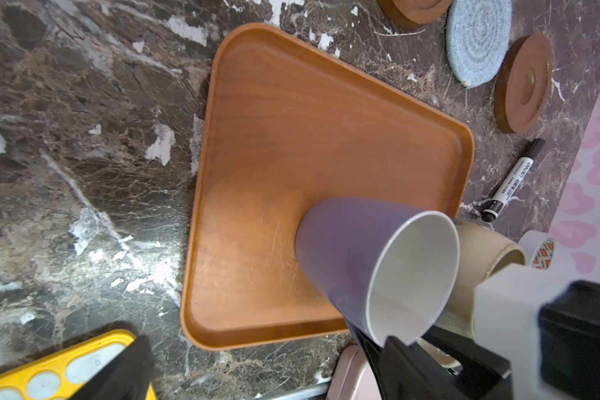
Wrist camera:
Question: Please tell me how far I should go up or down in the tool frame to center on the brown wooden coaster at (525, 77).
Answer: 9 cm up

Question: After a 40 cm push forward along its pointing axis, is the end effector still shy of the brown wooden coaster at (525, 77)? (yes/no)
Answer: no

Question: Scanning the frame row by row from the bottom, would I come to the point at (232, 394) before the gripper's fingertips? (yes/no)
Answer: yes

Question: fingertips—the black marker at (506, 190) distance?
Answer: 42 cm

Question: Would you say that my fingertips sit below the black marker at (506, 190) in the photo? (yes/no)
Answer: yes

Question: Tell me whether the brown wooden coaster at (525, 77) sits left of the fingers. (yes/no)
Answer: no

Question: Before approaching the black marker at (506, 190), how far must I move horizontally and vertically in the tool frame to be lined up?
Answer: 34 cm right / 4 cm down

